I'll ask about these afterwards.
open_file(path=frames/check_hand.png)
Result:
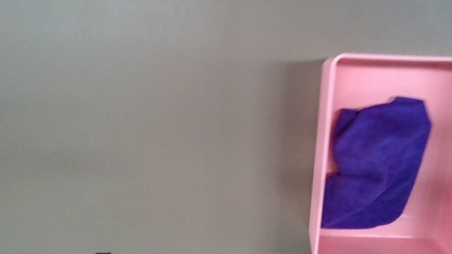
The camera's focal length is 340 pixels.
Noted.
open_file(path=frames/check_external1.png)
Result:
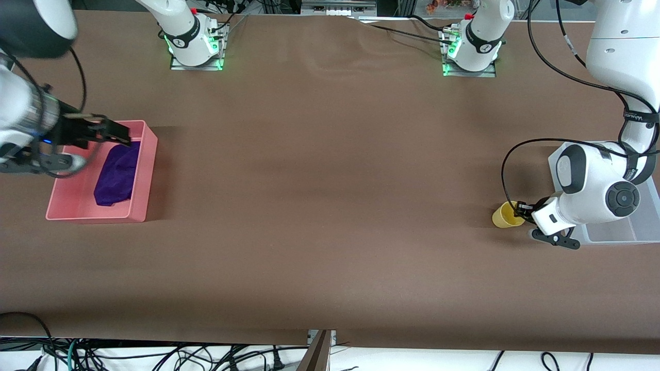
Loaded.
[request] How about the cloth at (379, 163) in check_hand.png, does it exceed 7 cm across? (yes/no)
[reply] Yes
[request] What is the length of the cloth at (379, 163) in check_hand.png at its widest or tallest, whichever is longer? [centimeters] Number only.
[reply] 21.0
